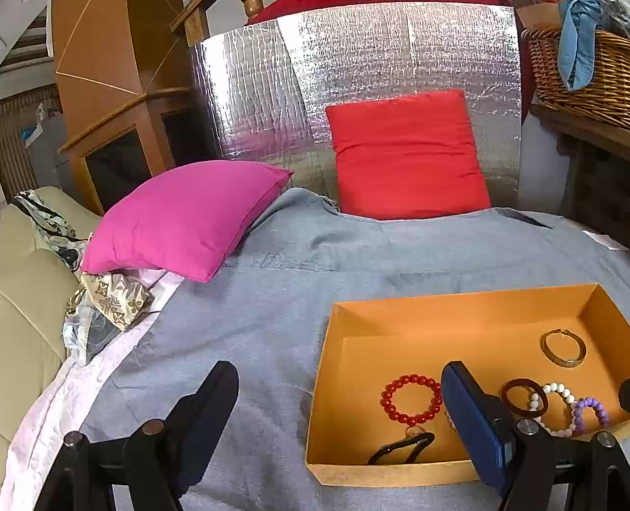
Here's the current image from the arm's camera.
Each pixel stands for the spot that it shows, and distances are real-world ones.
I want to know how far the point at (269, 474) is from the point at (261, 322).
23.7 centimetres.
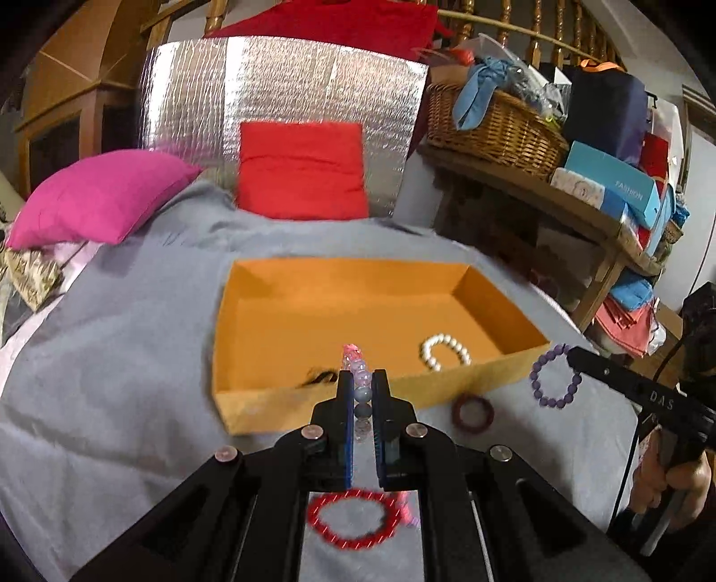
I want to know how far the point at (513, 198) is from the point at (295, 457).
115.5 centimetres.
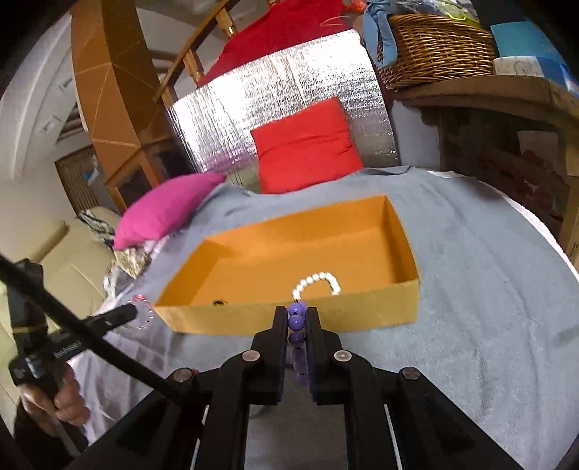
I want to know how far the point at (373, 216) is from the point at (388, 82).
55.7 centimetres.
